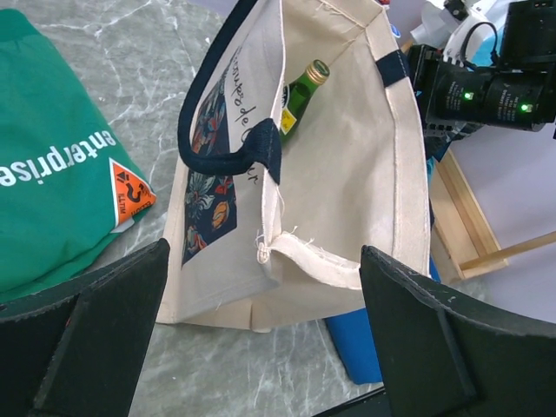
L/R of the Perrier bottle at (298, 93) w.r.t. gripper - right
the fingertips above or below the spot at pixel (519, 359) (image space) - above
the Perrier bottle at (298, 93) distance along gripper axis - 30.5 cm
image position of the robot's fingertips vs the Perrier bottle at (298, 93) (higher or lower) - lower
